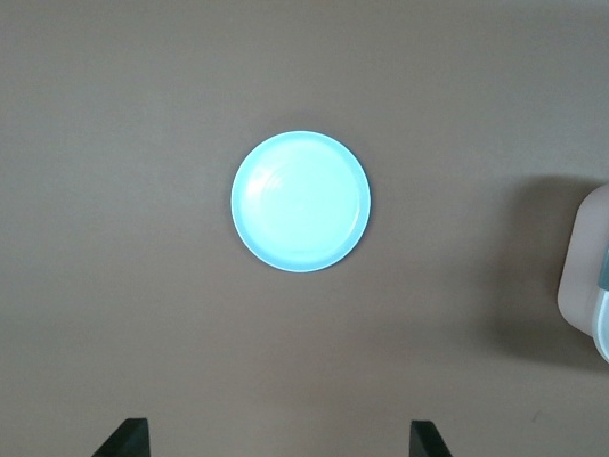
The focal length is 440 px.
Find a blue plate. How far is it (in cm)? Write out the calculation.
Pixel: (299, 187)
Edge pixels: (301, 131), (301, 271)
Apparent span = 271 - 131 = 140 px
Physical span ≈ 18.6 cm
Distance = focal length · physical span / apparent span = 440 · 18.6 / 140 = 58.5 cm
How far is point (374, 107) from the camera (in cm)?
58.2
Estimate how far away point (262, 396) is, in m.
0.652
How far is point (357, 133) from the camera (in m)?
0.589
